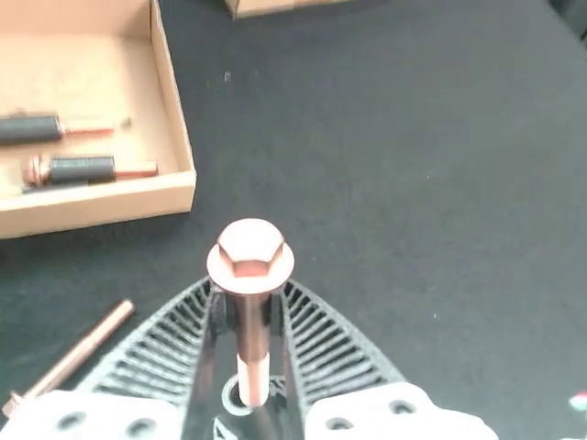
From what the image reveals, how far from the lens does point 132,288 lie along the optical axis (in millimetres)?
243

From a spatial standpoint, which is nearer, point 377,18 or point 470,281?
point 470,281

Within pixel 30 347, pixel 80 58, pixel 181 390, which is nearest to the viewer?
pixel 181 390

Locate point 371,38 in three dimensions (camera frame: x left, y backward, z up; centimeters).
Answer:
(-7.4, -40.2, 17.5)

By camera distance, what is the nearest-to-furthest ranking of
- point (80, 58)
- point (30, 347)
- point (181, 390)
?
point (181, 390), point (30, 347), point (80, 58)

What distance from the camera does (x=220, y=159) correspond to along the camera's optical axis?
11.76 inches

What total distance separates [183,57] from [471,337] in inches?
11.84

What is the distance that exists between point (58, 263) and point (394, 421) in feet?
0.750

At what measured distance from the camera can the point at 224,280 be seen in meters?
0.110

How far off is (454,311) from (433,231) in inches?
2.36

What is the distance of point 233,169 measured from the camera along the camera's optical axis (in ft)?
0.974

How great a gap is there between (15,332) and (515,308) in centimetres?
31.2

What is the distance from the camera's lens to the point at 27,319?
0.734 ft

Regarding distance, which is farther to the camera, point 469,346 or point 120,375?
point 469,346

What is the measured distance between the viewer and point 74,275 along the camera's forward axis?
0.786 feet

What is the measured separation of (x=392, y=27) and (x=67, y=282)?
0.369 m

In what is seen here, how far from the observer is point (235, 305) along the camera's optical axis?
0.114m

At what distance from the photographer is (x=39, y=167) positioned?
252 millimetres

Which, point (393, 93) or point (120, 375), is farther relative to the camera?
point (393, 93)

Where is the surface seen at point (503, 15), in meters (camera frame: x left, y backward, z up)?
(-0.239, -0.476, 0.234)

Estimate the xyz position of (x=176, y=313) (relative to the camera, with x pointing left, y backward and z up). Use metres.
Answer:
(0.030, -0.104, -0.024)

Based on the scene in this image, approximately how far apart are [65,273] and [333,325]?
0.653 feet

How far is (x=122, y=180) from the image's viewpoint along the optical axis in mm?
272
